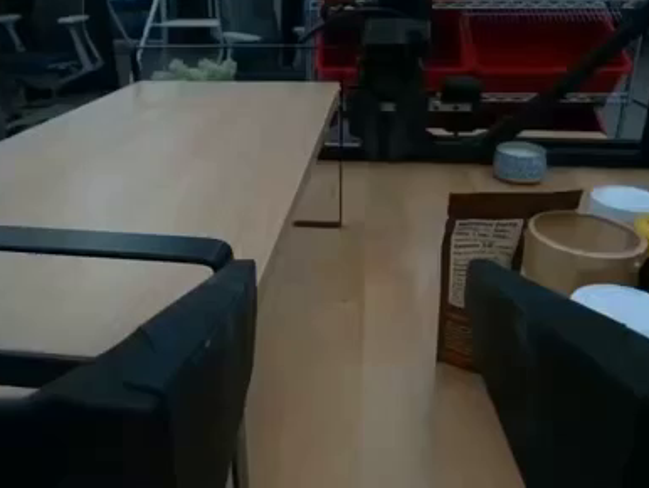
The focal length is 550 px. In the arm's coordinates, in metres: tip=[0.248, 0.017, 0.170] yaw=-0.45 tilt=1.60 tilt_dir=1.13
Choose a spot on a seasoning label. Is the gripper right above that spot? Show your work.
Seasoning label: at (485, 238)
Spot straight below the gripper: (359, 423)
Error right in the image ~ 0.090 m
Error up in the image ~ 0.201 m
Image right, in the arm's axes = (cos(yaw), sin(yaw)) = (cos(-0.45), sin(-0.45)) = (0.900, -0.435)
Image up, in the arm's axes = (-sin(yaw), cos(yaw)) = (0.435, 0.900)
Move = error right * image right + error up * image up = 0.090 * (0.900, -0.435) + 0.201 * (0.435, 0.900) = (0.168, 0.142) m
Goal = tip + move = (0.248, 0.017) + (0.168, 0.142) = (0.416, 0.159) m
Length of the move = sqrt(0.168**2 + 0.142**2) = 0.220 m
Lined up (within 0.02 m)? 0.220 >= 0.02, so no
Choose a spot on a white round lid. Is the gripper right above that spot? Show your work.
White round lid: at (626, 199)
Spot straight below the gripper: (359, 423)
Error right in the image ~ 0.186 m
Error up in the image ~ 0.229 m
Image right, in the arm's axes = (cos(yaw), sin(yaw)) = (cos(-0.45), sin(-0.45)) = (0.900, -0.435)
Image up, in the arm's axes = (-sin(yaw), cos(yaw)) = (0.435, 0.900)
Move = error right * image right + error up * image up = 0.186 * (0.900, -0.435) + 0.229 * (0.435, 0.900) = (0.267, 0.125) m
Goal = tip + move = (0.248, 0.017) + (0.267, 0.125) = (0.515, 0.142) m
Length of the move = sqrt(0.267**2 + 0.125**2) = 0.295 m
Lined up (within 0.02 m)? 0.295 >= 0.02, so no
